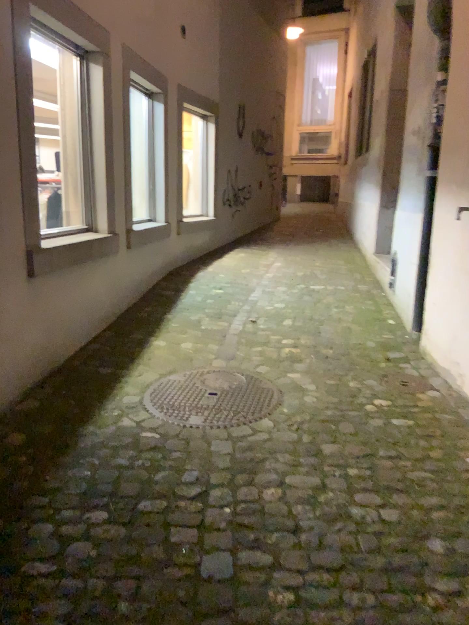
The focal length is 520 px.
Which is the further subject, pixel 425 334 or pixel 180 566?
pixel 425 334

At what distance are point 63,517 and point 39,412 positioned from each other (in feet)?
2.63

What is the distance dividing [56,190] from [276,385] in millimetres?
1812

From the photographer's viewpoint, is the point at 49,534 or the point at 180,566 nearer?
the point at 180,566

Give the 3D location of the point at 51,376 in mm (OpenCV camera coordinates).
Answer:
(-995, 384, 2838)

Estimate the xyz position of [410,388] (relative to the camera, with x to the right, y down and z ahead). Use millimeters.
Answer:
(934, 436, 2744)

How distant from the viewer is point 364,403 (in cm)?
257

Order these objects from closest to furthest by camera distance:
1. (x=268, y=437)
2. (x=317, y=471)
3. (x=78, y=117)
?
1. (x=317, y=471)
2. (x=268, y=437)
3. (x=78, y=117)

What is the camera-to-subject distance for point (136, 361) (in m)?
3.08

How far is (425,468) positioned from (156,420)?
1174 millimetres

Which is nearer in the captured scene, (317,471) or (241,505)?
(241,505)

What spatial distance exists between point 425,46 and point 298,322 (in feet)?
6.75

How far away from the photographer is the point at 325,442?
2.22 meters

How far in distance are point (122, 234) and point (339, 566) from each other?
2.82 meters

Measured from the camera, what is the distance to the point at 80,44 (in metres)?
3.09

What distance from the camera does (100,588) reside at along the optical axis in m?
1.48

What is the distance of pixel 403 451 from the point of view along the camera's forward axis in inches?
84.5

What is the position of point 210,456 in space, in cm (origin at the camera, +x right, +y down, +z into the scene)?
(-10, 61, 211)

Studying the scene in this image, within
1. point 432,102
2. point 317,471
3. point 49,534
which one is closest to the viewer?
point 49,534

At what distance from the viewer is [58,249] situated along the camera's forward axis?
289 centimetres

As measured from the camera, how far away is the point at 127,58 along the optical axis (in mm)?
3771

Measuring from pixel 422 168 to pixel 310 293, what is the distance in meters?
1.51

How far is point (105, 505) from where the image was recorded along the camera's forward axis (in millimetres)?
1818
